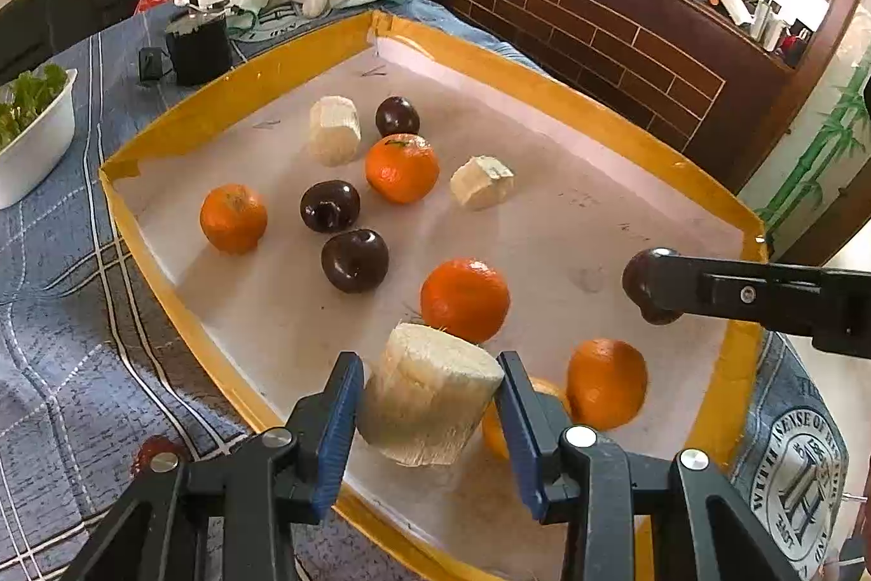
the orange near column 400, row 165 width (cm):
3.6
front-most of the orange near column 400, row 165, the yellow-rimmed tray:
orange
